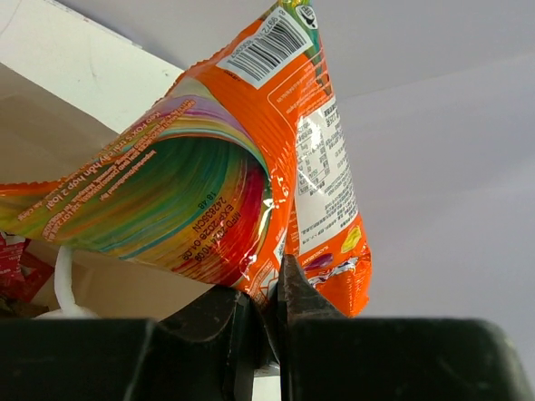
Distance from the claw tips to the packet at (188, 195) is estimated at 5.8 cm.
